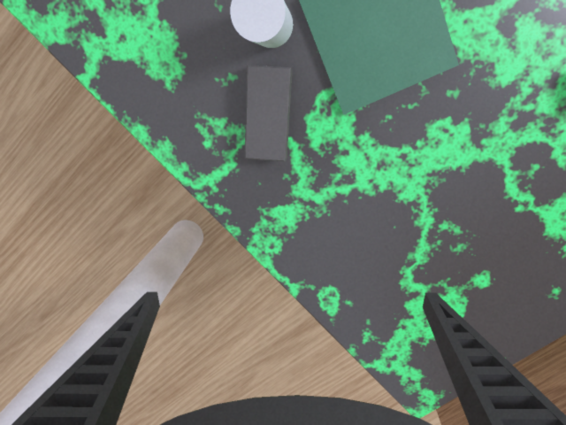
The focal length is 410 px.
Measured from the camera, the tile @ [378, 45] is 31.2 centimeters away.
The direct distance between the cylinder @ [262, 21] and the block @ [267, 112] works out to 8.0 centimeters.
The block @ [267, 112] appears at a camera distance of 32.0 centimeters.
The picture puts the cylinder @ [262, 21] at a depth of 25.0 centimeters.
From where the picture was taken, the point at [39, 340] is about 129.4 centimeters away.
